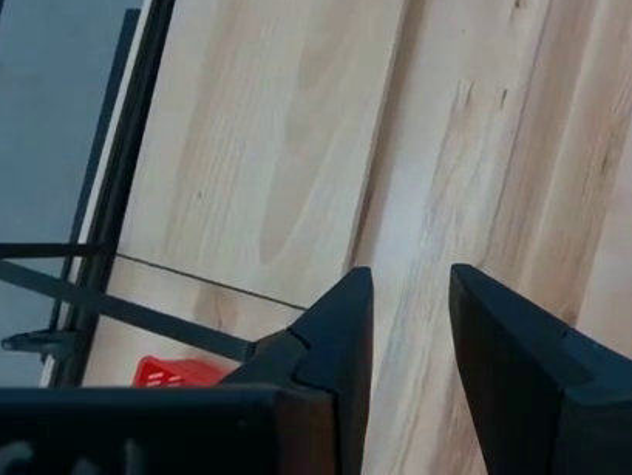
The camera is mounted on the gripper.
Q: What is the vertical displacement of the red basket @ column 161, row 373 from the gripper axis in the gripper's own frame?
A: Move 21 cm down.
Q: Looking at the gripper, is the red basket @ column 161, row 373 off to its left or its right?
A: Left, that's it.
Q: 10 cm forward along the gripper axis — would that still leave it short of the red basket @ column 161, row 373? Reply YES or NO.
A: YES.
